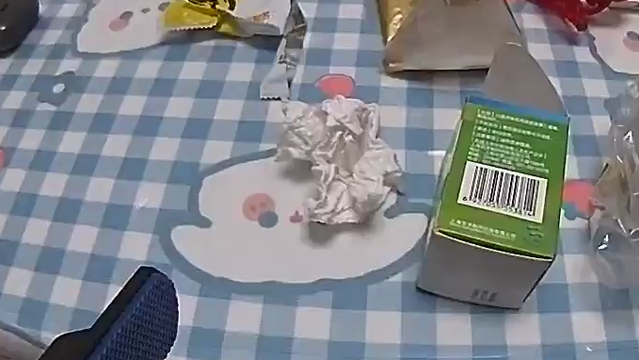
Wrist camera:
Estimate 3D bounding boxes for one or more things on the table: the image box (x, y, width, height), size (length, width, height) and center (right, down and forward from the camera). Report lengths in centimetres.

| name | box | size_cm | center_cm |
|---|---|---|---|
| green and white box | [417, 44, 151, 265] | [13.9, 4.8, 5.0] | [8.5, -1.0, 25.3] |
| crumpled white tissue | [277, 97, 125, 128] | [5.5, 4.5, 3.5] | [0.9, -0.6, 26.6] |

